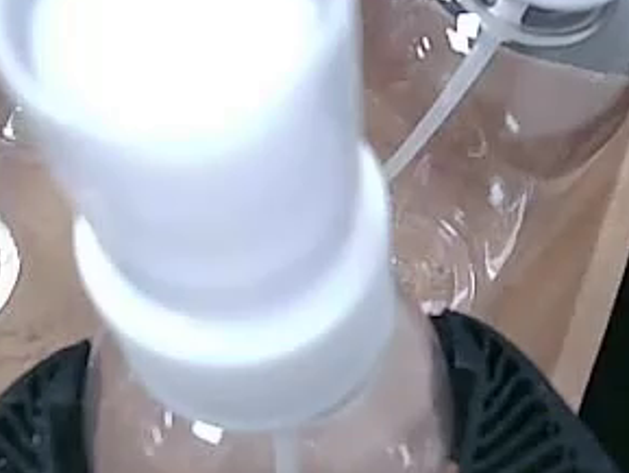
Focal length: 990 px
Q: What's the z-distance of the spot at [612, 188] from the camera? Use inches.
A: 6.6 in
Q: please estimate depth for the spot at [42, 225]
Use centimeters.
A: 20.5 cm
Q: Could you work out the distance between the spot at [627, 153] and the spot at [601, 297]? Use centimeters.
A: 2.8 cm
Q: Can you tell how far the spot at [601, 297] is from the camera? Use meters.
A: 0.157 m
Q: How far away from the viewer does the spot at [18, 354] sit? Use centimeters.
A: 19.3 cm
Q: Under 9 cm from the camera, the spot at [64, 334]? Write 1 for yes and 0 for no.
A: 0
